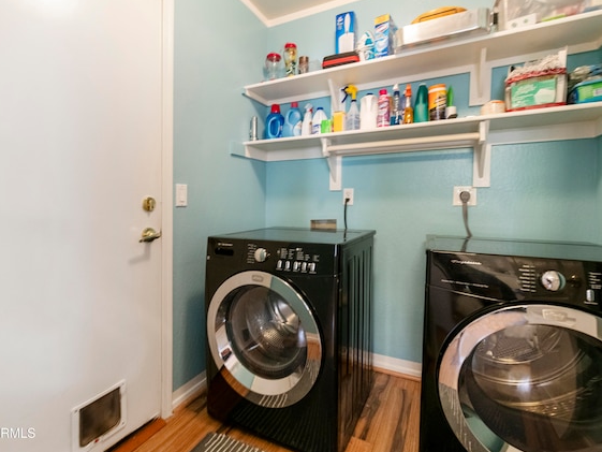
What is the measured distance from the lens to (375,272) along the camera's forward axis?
1807mm

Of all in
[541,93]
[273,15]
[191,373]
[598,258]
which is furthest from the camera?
[273,15]

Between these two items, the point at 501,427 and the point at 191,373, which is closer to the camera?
the point at 501,427

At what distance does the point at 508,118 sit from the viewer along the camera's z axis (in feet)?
4.25

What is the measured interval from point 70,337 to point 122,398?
0.38 meters

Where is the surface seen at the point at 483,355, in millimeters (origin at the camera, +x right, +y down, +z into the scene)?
(628, 447, 957)

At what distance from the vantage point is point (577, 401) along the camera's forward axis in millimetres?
886

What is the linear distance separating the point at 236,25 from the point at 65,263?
5.39ft

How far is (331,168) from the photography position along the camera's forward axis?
1862 mm

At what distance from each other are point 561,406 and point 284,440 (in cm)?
101

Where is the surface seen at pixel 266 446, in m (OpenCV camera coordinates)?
(-0.15, 0.97, 1.22)

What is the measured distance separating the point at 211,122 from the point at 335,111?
0.76m

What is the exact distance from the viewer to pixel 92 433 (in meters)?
1.10

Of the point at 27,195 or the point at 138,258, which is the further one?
the point at 138,258

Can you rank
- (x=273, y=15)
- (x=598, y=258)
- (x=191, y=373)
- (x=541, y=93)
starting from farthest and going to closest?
(x=273, y=15)
(x=191, y=373)
(x=541, y=93)
(x=598, y=258)

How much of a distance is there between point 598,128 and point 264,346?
6.10 feet

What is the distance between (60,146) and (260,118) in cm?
127

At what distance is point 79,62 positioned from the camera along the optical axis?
1016mm

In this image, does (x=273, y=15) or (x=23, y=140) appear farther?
(x=273, y=15)

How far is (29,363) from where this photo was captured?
93 centimetres

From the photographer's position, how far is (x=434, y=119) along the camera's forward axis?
1435 mm

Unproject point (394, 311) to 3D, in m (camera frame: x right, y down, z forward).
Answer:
(0.60, 0.55, 1.77)

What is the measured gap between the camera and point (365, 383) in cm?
151
